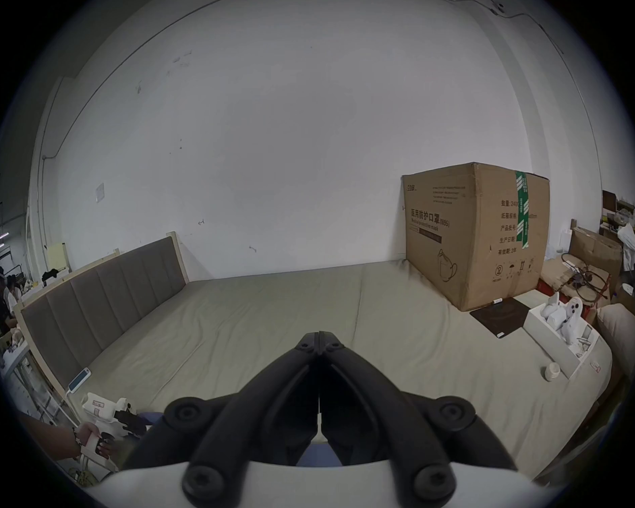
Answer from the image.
camera depth of the spot at pixel (373, 167) - 97.1 centimeters
camera-nearest of the spot at pixel (279, 308) and the spot at pixel (405, 129) - the spot at pixel (279, 308)
farther from lens, the spot at pixel (218, 323) or the spot at pixel (284, 190) - the spot at pixel (284, 190)
range to the spot at pixel (421, 246) - 87.6 centimeters
